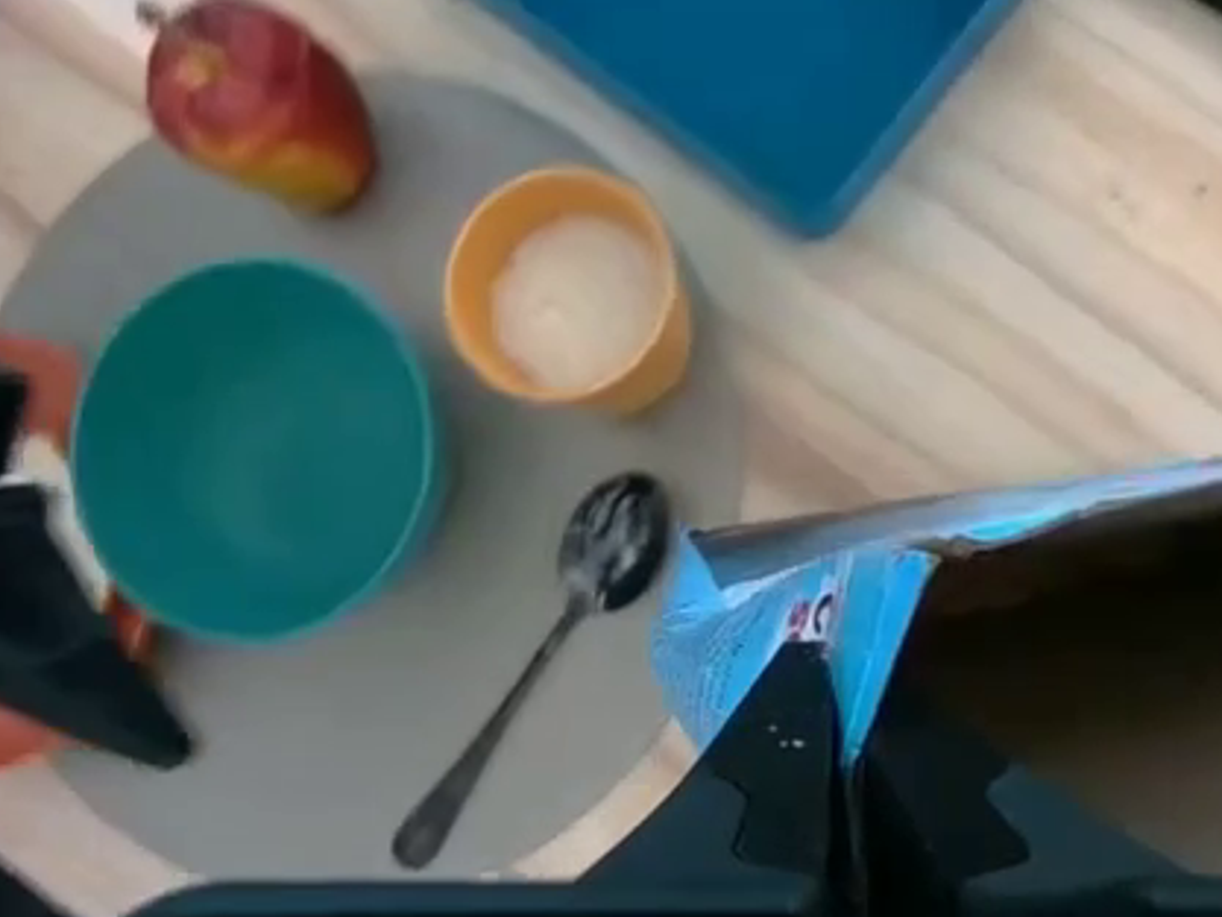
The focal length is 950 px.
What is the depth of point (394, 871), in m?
0.42
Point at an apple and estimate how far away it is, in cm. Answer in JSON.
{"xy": [253, 95], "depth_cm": 36.7}
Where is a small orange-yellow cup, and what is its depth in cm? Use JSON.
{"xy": [558, 191], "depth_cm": 33.3}
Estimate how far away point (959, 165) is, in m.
0.41
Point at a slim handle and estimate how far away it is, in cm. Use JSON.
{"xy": [429, 827], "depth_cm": 42.0}
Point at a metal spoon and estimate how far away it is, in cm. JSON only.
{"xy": [616, 537], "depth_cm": 39.6}
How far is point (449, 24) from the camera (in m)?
0.44
